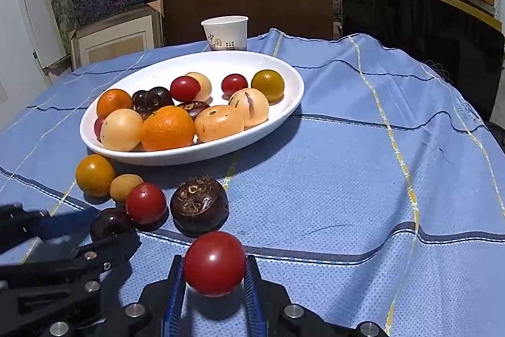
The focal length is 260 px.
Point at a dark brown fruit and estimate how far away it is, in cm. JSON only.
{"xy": [198, 205], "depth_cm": 16.5}
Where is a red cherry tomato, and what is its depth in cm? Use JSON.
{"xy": [214, 261], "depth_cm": 10.4}
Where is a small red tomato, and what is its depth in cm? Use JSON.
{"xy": [146, 201], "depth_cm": 16.8}
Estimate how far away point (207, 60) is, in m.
0.341
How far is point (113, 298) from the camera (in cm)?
15.1
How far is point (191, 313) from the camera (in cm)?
14.0
